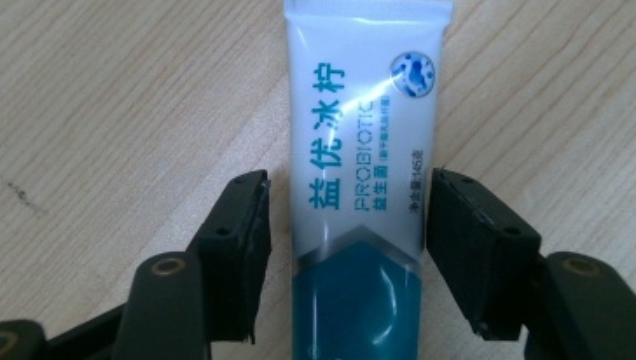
How far does the spot at (359,46) lie from the point of view of this shot?
=> 10.0 cm
does the spot at (35,278) exceed 8 cm in distance from the camera
Reply YES or NO.
=> YES
how far is it the spot at (359,46) to the spot at (23,304)
=> 13.4 cm
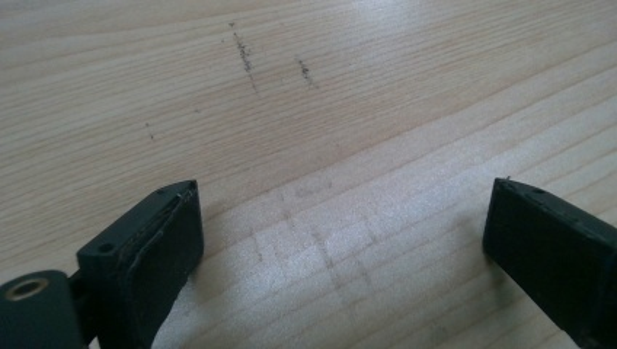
How far does the spot at (563,268) lie from the point of view of this shot?
=> 6.5 cm
does the spot at (74,86) exceed 30 cm in distance from the camera
Reply YES or NO.
=> NO
how far is it the spot at (587,41) to the spot at (287,281)
=> 15.4 cm
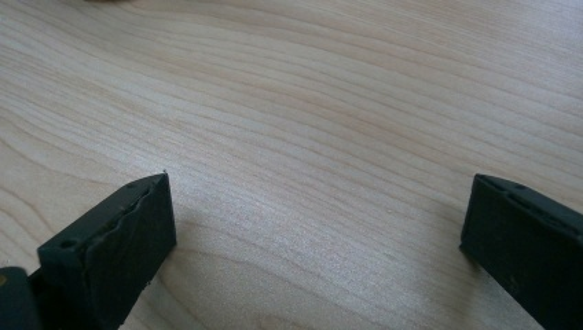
How far does the spot at (448,244) lie from the point of view of this shot?
=> 9.4 cm
does the spot at (356,147) exceed 8 cm in distance from the camera
Reply YES or NO.
=> YES
how far is it the spot at (519,132) to the spot at (195,268)
=> 12.5 cm
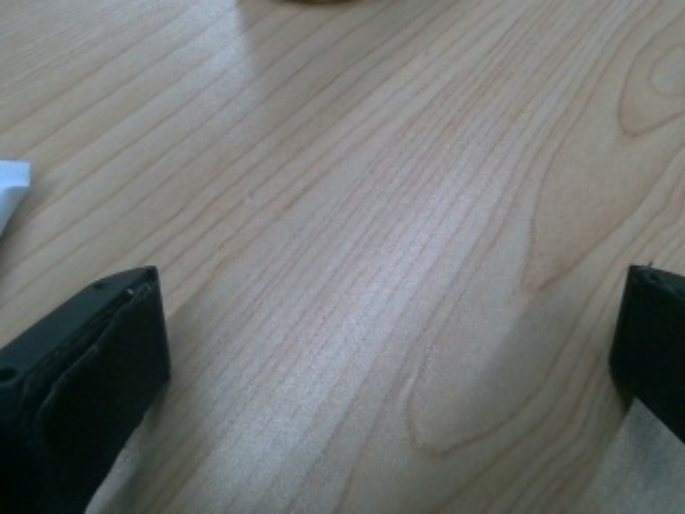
How far does the spot at (510,157) lie from the point of view of this shot?
=> 12.0 cm
does the spot at (664,200) exceed 8.1 cm in distance from the camera
Reply YES or NO.
=> YES
how far is it the spot at (67,193) to the spot at (230,313)
=> 5.4 cm
